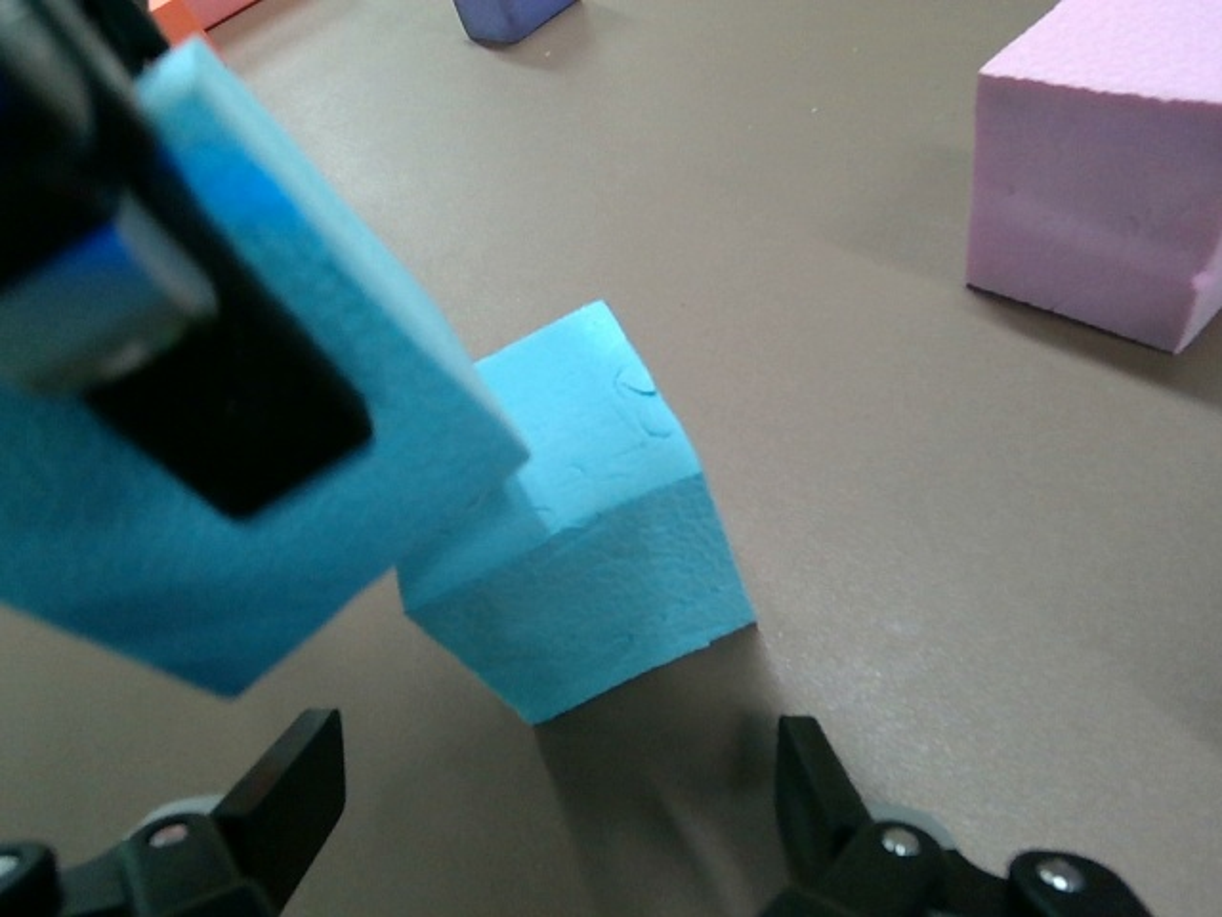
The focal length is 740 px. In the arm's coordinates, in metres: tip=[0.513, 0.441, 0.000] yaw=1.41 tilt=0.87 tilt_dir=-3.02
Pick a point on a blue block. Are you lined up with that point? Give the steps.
Blue block: at (117, 554)
Spot straight below the gripper: (567, 730)
Error right in the picture ~ -0.031 m
Error up in the picture ~ -0.003 m
Picture right, in the arm's axes = (cos(yaw), sin(yaw)) = (cos(1.41), sin(1.41)) = (0.160, 0.987)
Picture up, in the arm's axes = (-sin(yaw), cos(yaw)) = (-0.987, 0.160)
Move = error right * picture right + error up * picture up = -0.031 * (0.160, 0.987) + (-0.003) * (-0.987, 0.160) = (-0.002, -0.031) m
Goal = tip + move = (0.513, 0.441) + (-0.002, -0.031) = (0.511, 0.410) m
Length of the move = sqrt((-0.002)**2 + (-0.031)**2) = 0.031 m
Lined up (within 0.02 m)? 0.031 >= 0.02, so no
